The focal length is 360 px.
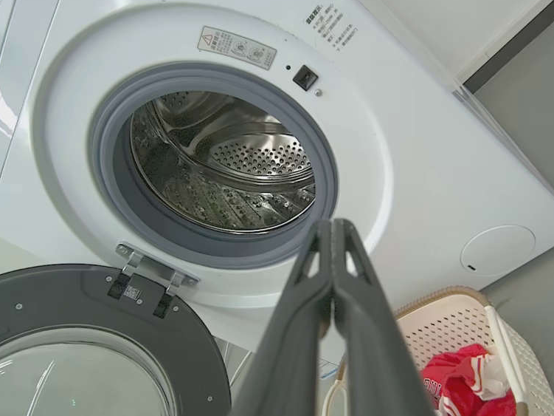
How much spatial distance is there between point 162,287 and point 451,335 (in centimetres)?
48.1

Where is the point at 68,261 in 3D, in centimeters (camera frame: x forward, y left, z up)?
(64.2, 34.0, -8.9)

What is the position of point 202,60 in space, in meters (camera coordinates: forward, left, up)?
(0.427, 0.084, 0.167)

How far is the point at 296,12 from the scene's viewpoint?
363 mm

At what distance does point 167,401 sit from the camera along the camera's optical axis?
0.57m

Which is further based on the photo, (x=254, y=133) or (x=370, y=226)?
(x=254, y=133)

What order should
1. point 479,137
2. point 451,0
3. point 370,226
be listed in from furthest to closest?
point 451,0 → point 370,226 → point 479,137

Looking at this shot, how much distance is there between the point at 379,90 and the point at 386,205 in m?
0.17

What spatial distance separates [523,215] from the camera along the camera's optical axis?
48.2 centimetres

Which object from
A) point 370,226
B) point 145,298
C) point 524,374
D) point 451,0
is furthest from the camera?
point 451,0

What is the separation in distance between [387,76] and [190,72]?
223 millimetres

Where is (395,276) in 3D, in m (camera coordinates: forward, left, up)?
(0.582, -0.193, -0.114)

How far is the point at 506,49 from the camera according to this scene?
0.86 metres

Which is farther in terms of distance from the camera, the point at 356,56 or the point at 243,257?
the point at 243,257

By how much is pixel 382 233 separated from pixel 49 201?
486 mm

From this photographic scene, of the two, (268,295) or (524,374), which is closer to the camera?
(524,374)

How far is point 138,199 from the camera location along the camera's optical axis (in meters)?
0.60

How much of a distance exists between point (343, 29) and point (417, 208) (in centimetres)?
25.6

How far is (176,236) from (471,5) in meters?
0.84

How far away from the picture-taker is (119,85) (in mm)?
457

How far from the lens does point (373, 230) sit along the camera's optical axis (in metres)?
0.54

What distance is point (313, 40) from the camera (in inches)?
14.80

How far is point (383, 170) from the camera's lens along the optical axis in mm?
479
